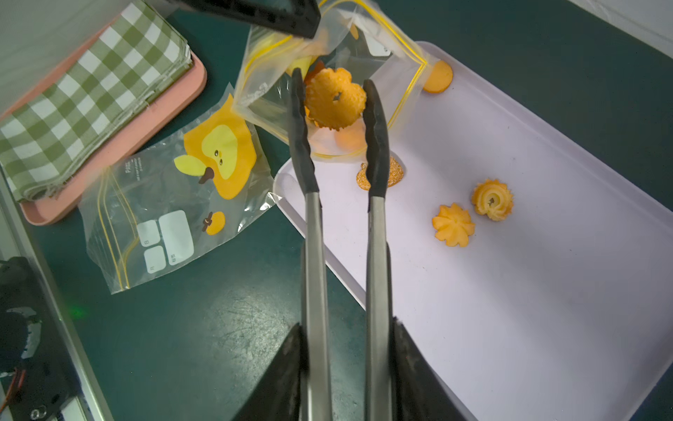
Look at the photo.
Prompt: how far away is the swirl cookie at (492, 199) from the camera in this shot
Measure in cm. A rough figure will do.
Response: 26 cm

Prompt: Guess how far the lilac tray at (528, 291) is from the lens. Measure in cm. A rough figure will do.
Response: 24 cm

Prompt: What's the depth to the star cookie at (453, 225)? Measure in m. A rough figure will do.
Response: 0.25 m

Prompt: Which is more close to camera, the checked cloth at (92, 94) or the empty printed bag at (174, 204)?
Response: The empty printed bag

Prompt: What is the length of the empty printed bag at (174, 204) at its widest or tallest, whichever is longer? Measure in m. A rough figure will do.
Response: 0.26 m

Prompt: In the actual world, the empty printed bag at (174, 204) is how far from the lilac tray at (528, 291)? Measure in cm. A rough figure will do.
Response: 42 cm

